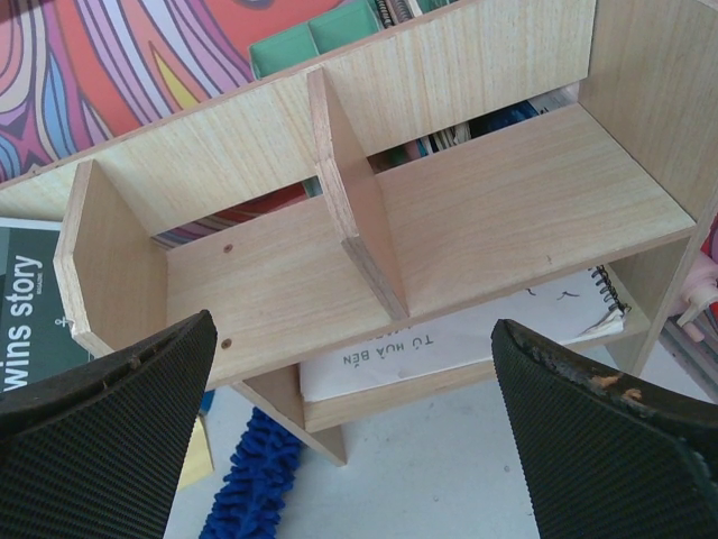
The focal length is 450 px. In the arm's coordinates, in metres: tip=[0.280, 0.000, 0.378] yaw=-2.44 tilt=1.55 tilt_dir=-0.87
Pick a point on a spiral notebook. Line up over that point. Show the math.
Spiral notebook: at (577, 308)
Going straight down, the gripper lands at: (470, 523)
Error right in the image ≈ 0.122 m
Error up in the image ≈ 0.131 m
Image right, in the arm's axes = (cos(yaw), sin(yaw)) = (cos(-2.44), sin(-2.44)) = (-0.764, -0.645)
Image up, in the arm's axes = (-sin(yaw), cos(yaw)) = (0.645, -0.764)
Move = error right × image right + error up × image up = 0.122 × (-0.764, -0.645) + 0.131 × (0.645, -0.764) = (-0.009, -0.179) m
New position = tip + move = (0.280, 0.000) + (-0.009, -0.179) = (0.271, -0.179) m
Length of the move = √((-0.009)² + (-0.179)²) = 0.179 m
Lined up before moving (within 0.02 m)? 0.179 ≥ 0.02, so no
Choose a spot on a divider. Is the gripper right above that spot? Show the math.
Divider: at (350, 185)
Going straight down, the gripper lands at: (470, 523)
Error right in the image ≈ -0.013 m
Error up in the image ≈ 0.112 m
Image right, in the arm's axes = (cos(yaw), sin(yaw)) = (cos(-2.44), sin(-2.44)) = (-0.764, -0.645)
Image up, in the arm's axes = (-sin(yaw), cos(yaw)) = (0.645, -0.764)
Move = error right × image right + error up × image up = -0.013 × (-0.764, -0.645) + 0.112 × (0.645, -0.764) = (0.082, -0.077) m
New position = tip + move = (0.280, 0.000) + (0.082, -0.077) = (0.362, -0.077) m
Length of the move = √(0.082² + (-0.077)²) = 0.112 m
Lined up (within 0.02 m)? 0.112 ≥ 0.02, so no
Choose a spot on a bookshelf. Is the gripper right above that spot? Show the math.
Bookshelf: at (601, 180)
Going straight down, the gripper lands at: (470, 523)
Error right in the image ≈ 0.140 m
Error up in the image ≈ 0.164 m
Image right, in the arm's axes = (cos(yaw), sin(yaw)) = (cos(-2.44), sin(-2.44)) = (-0.764, -0.645)
Image up, in the arm's axes = (-sin(yaw), cos(yaw)) = (0.645, -0.764)
Move = error right × image right + error up × image up = 0.140 × (-0.764, -0.645) + 0.164 × (0.645, -0.764) = (-0.001, -0.216) m
New position = tip + move = (0.280, 0.000) + (-0.001, -0.216) = (0.279, -0.216) m
Length of the move = √((-0.001)² + (-0.216)²) = 0.216 m
Lined up (within 0.02 m)? 0.216 ≥ 0.02, so no
